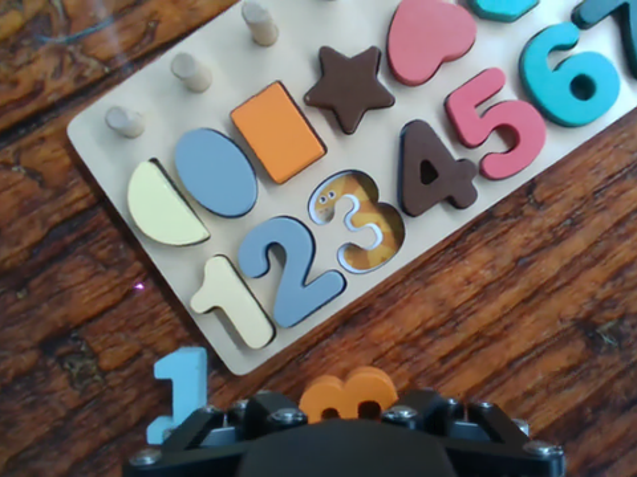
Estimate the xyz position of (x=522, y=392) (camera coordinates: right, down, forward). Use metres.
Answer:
(0.097, 0.073, 0.281)

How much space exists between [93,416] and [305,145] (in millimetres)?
162

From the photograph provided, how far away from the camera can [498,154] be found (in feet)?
0.872

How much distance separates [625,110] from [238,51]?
7.09 inches

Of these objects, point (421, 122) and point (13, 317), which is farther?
point (13, 317)

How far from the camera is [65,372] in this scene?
0.293 m

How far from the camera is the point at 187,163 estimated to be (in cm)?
27.5

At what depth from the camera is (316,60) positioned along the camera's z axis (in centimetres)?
27.5

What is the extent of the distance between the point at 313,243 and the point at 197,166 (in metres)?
0.063

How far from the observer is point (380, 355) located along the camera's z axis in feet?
0.935

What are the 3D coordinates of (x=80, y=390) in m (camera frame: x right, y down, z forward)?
(-0.112, 0.072, 0.292)

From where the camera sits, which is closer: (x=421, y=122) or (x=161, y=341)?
(x=421, y=122)

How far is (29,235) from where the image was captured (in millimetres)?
293

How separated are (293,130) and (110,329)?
0.128m

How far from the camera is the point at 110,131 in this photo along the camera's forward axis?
0.926 ft

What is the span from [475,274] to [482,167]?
5.2 cm

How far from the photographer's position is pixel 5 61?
293mm

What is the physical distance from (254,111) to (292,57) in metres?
0.031

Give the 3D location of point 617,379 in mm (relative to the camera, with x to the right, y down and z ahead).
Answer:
(142, 67, 278)

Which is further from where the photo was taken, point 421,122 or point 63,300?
point 63,300

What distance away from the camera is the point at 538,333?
28.0 centimetres
